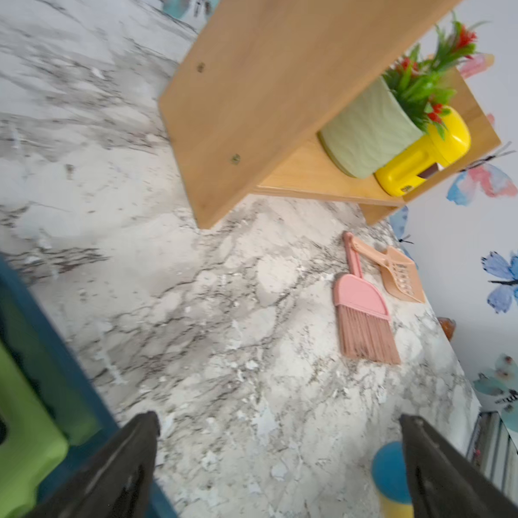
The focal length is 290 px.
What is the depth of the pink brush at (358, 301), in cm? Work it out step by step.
Actual size ≈ 18.5 cm
Endpoints: (343, 235), (372, 360)
Apparent size = √((372 - 343)² + (360 - 235)²) = 128 px
Depth = focal length × actual size / apparent size = 290 × 18.5 / 128 = 41.9 cm
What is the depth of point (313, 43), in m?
0.202
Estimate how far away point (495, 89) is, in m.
0.524
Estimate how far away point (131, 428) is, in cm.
8.6
